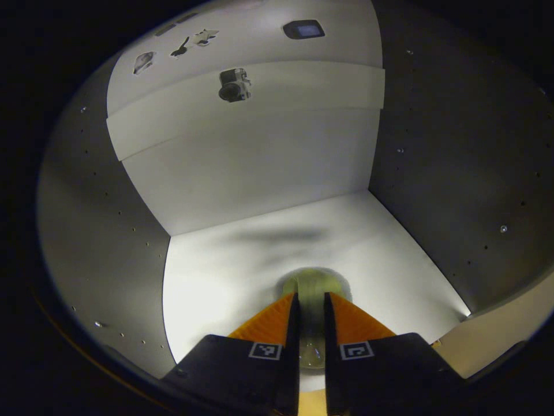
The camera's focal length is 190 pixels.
Say which is nearer to the lens: the white cabinet floor near <219, 277> or the surface at <367, 165>.
the white cabinet floor near <219, 277>
Is the separation between the surface at <429, 211> and the camera under 7 centimeters? Return a boolean.
false
Depth-wise, how much farther is the surface at <407, 211> than the surface at <371, 283>?
4.1 centimeters
Distance from camera: which is greater, the surface at <224, 330> or the surface at <268, 108>?
the surface at <268, 108>
Report the depth value at the surface at <270, 182>.
26.3 centimeters
How far is the surface at <407, 211> located from the white cabinet floor near <219, 277>?
28.1 centimeters
